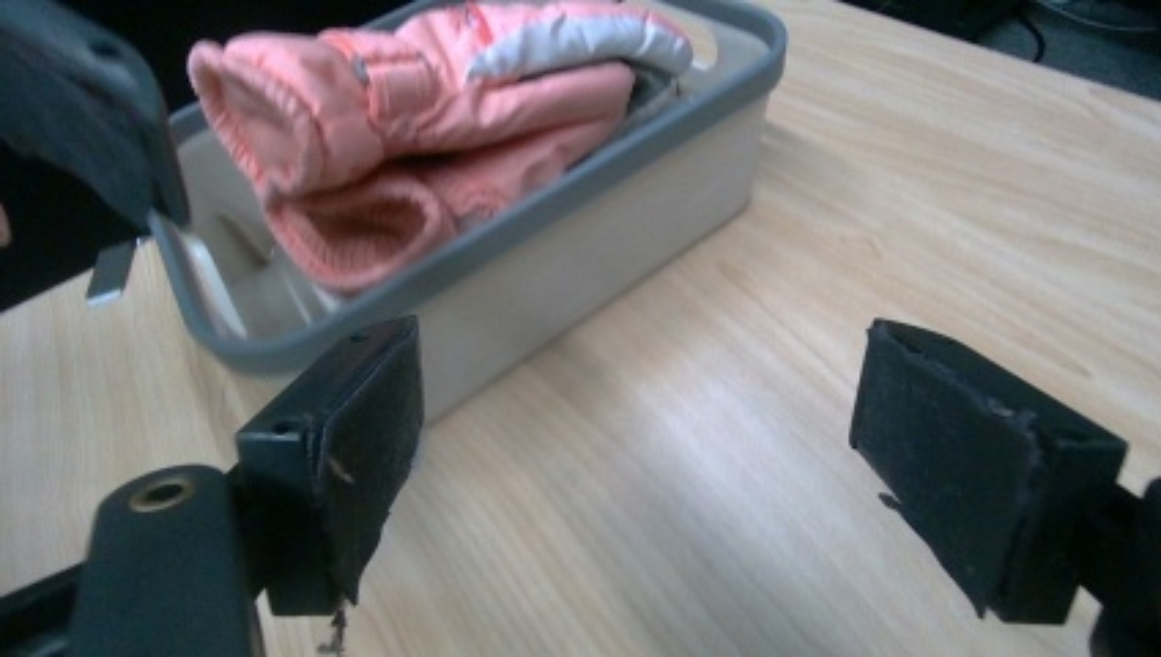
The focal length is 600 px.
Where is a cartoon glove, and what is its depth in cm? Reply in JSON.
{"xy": [340, 102], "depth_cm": 18.8}
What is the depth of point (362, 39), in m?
0.204
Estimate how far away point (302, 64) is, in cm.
18.2
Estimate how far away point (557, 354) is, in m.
0.277
